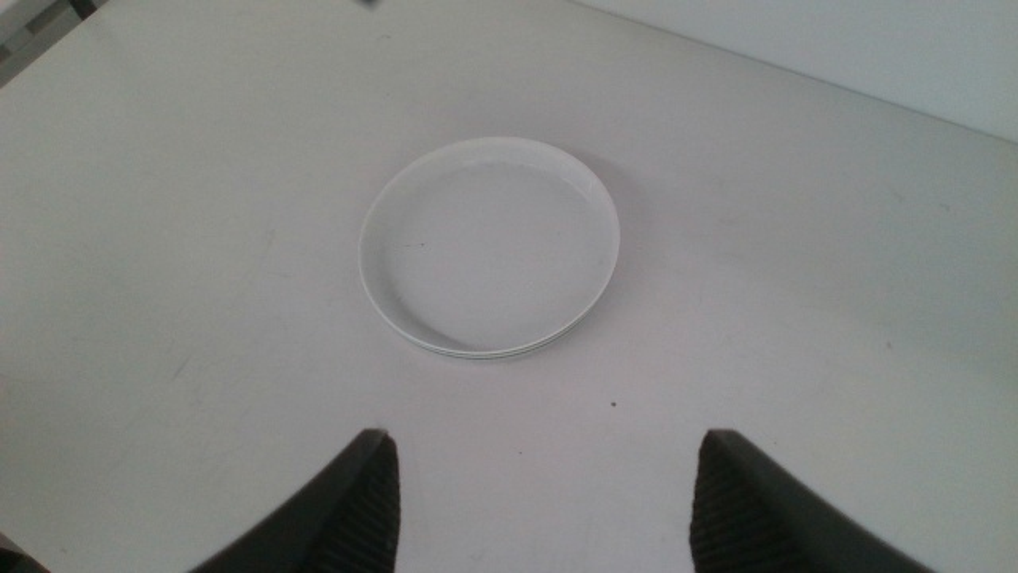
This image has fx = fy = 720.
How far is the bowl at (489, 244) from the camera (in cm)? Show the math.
Real span ≈ 18.7 cm
Opposite edges: (360, 248), (617, 248)
Span in pixels = 617 - 360 = 257 px
Distance from the camera = focal length · real span / span in pixels = 720 · 18.7 / 257 = 52.4 cm
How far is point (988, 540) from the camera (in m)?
0.41
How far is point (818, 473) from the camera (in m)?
0.43
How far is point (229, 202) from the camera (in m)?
0.58
